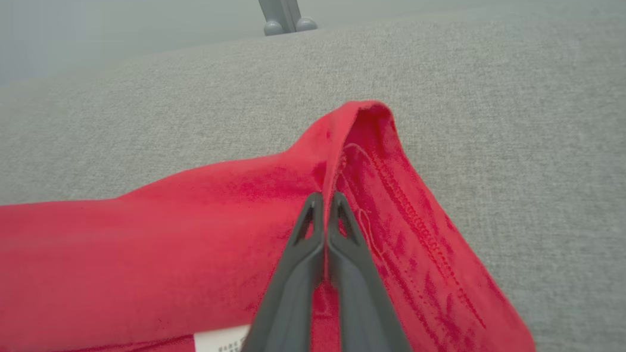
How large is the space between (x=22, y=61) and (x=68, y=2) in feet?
1.11

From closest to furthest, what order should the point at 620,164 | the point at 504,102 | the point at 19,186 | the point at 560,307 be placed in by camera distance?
the point at 560,307 < the point at 620,164 < the point at 504,102 < the point at 19,186

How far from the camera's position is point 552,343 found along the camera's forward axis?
0.331 ft

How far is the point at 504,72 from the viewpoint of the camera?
0.602 feet

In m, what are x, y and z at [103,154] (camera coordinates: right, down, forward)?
(-0.159, -0.016, 0.221)

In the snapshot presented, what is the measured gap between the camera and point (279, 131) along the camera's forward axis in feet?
0.63

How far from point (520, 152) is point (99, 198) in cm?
25.2

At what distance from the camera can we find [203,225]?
0.437 feet

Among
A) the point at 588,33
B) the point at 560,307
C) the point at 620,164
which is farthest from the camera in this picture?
the point at 588,33

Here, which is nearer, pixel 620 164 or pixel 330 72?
pixel 620 164

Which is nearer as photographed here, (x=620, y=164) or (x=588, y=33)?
(x=620, y=164)

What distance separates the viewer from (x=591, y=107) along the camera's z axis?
0.15m

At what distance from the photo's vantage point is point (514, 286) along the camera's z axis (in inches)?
4.46

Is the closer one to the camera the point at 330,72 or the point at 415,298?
the point at 415,298

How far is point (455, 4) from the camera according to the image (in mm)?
489

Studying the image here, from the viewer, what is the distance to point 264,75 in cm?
23.8

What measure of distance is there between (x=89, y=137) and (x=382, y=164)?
0.24 metres

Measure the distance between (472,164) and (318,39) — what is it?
0.18m

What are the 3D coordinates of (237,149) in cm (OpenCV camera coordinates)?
(-4.8, -1.7, 18.9)

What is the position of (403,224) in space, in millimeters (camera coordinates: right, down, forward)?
(38, 20, 122)

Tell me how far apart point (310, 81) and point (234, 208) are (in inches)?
4.79

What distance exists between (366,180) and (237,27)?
1.971 ft

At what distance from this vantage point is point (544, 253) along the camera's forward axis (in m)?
0.12
